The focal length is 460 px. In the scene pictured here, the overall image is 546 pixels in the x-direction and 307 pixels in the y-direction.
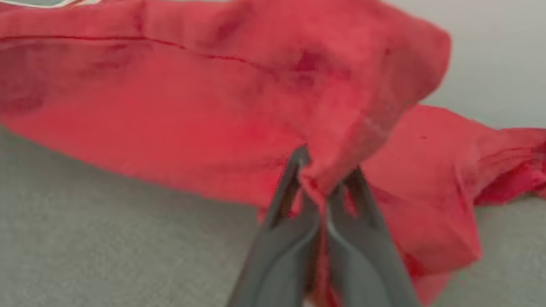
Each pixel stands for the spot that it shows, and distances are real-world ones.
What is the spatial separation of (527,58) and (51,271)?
0.373 meters

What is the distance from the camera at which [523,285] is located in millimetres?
217

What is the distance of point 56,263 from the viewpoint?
9.95 inches

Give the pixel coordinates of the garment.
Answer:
(143, 82)

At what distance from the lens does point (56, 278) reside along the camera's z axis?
0.808 feet

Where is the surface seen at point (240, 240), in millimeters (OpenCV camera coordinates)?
(-17, 46, 249)

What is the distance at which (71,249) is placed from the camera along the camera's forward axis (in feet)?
0.847

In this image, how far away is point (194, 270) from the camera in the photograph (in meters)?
0.241

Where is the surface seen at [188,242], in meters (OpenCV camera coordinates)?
(-0.045, 0.047, 0.253)

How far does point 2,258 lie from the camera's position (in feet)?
0.848

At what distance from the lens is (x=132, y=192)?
0.923ft

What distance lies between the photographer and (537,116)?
388 mm

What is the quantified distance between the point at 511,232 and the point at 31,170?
291 mm
